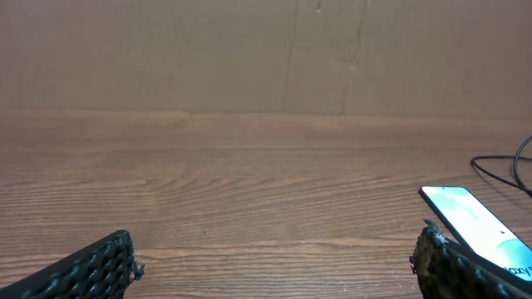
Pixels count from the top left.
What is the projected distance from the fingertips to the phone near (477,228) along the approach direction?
191mm
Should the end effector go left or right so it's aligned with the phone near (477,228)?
right
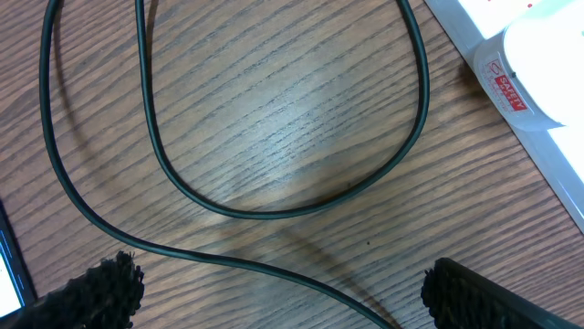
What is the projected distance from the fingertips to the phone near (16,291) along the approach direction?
58mm
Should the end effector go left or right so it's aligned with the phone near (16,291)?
left
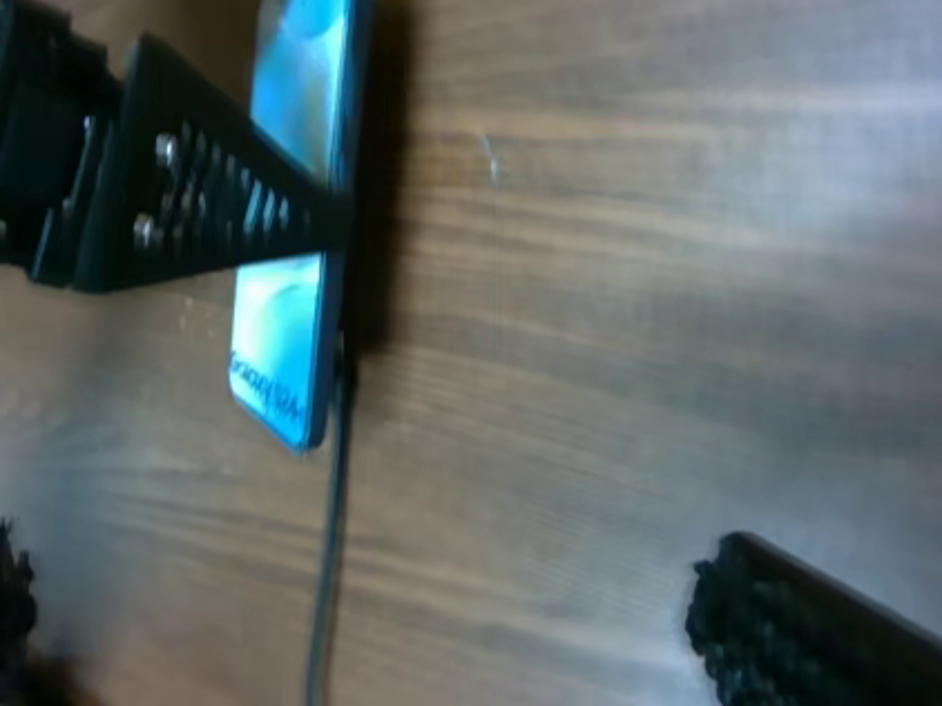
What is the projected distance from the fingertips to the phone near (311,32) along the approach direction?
177mm
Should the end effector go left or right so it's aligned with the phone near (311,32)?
left
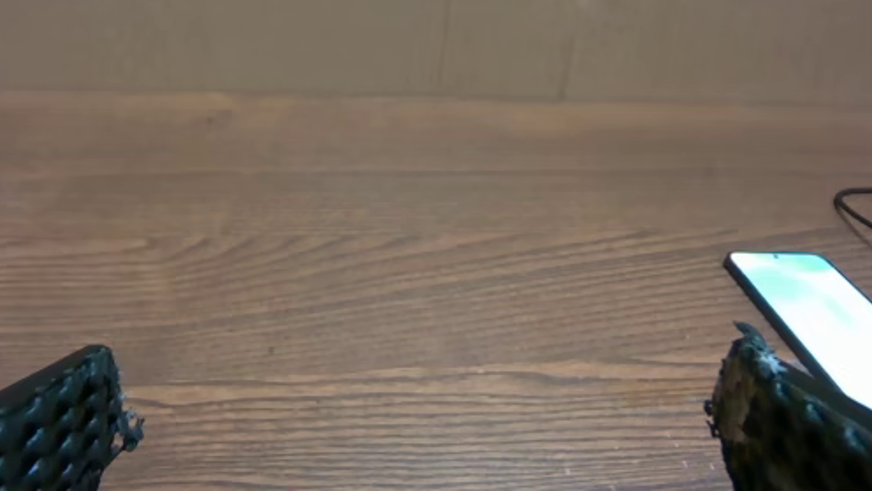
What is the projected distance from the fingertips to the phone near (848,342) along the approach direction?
191mm
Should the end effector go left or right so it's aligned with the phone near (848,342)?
right
